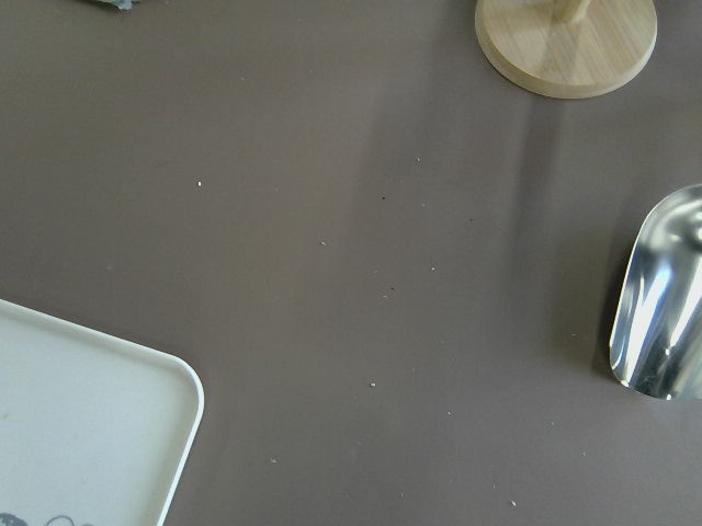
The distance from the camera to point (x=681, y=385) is 33 centimeters.
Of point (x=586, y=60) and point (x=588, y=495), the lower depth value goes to point (x=588, y=495).
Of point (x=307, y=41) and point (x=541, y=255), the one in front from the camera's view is point (x=541, y=255).
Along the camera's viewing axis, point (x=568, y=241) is 38 centimeters out.
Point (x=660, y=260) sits 34 centimeters from the camera.
